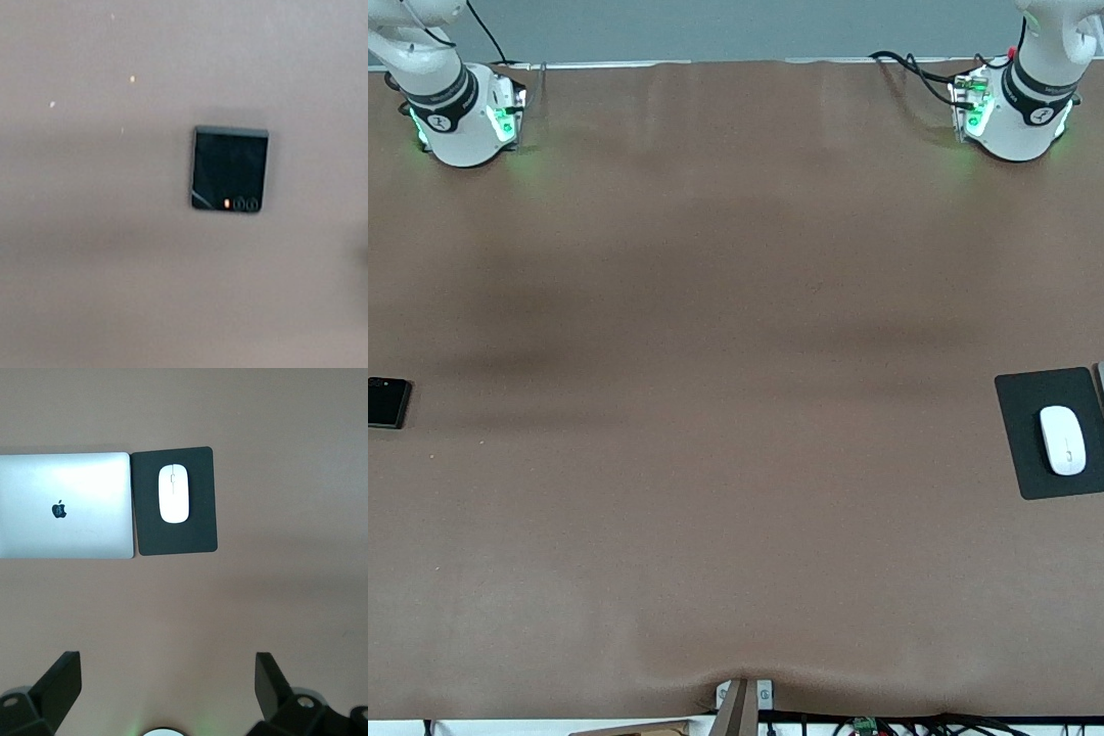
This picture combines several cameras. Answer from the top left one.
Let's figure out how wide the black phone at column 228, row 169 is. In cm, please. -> 7.0 centimeters
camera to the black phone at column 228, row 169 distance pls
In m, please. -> 0.546 meters
